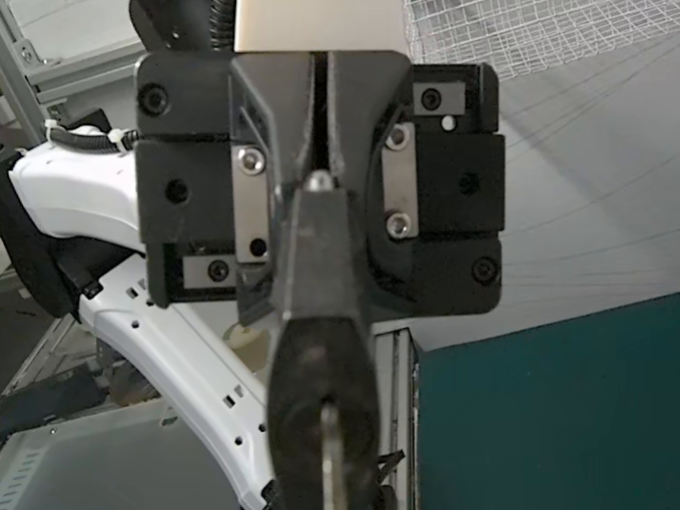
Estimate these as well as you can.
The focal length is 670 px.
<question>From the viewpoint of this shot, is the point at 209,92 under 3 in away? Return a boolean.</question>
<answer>False</answer>
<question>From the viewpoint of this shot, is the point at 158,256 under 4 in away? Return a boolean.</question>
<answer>False</answer>
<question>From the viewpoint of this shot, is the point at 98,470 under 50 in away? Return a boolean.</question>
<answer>True</answer>
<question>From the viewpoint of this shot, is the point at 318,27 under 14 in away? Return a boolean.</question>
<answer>True</answer>
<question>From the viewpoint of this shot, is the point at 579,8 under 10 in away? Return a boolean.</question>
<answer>False</answer>
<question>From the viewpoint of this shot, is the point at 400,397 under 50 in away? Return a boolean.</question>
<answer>True</answer>
